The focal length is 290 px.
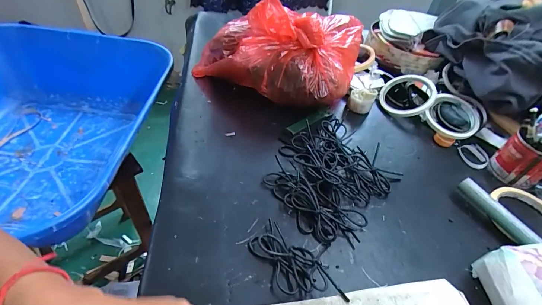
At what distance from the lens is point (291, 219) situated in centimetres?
35.0

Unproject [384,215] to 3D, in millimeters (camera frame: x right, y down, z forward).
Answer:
(144, 80, 373)

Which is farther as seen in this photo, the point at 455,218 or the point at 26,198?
the point at 26,198

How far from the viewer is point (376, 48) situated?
623 mm

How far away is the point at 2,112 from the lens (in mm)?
754

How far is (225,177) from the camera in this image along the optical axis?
1.241 ft

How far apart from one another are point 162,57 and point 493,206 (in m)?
0.754

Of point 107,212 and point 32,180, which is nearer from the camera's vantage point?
point 32,180

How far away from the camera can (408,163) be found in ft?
1.453

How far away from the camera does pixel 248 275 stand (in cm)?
29.6

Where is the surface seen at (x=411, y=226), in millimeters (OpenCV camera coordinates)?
(174, 92, 366)

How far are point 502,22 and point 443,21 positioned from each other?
163 millimetres

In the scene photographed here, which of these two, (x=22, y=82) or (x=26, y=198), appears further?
(x=22, y=82)

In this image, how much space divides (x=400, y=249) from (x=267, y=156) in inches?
7.95

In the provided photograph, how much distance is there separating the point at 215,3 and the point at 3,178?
3.730 ft

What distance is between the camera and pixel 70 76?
0.823 m

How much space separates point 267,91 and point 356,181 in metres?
0.193

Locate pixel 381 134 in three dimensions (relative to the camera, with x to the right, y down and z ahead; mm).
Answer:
(178, -29, 477)

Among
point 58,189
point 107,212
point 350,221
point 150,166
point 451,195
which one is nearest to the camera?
point 350,221

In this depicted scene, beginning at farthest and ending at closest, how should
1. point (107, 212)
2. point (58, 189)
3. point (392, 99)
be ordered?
point (107, 212), point (58, 189), point (392, 99)

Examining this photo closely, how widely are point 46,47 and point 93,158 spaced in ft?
1.227

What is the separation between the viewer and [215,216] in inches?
13.29

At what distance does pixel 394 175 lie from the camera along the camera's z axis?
1.359 feet
